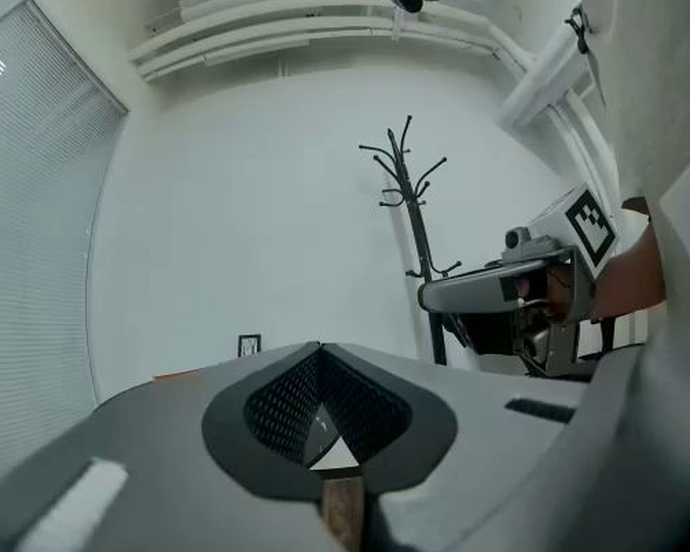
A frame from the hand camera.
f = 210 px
distant one of pixel (204, 85), the coat stand	pixel (204, 85)
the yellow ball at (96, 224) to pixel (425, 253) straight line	yellow ball not found
